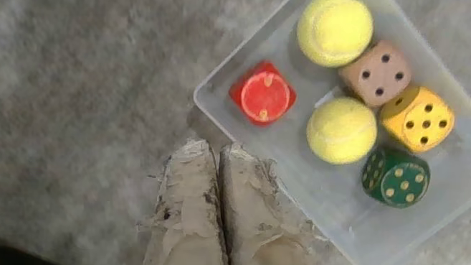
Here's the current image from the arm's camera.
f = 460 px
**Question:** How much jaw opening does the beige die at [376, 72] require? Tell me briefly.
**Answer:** roughly 2.0 inches

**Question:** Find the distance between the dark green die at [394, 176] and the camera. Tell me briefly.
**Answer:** Roughly 17.7 inches from the viewpoint.

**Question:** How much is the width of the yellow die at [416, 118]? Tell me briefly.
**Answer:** Close to 2.1 inches.

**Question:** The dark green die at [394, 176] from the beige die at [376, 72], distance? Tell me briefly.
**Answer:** ~4.1 inches

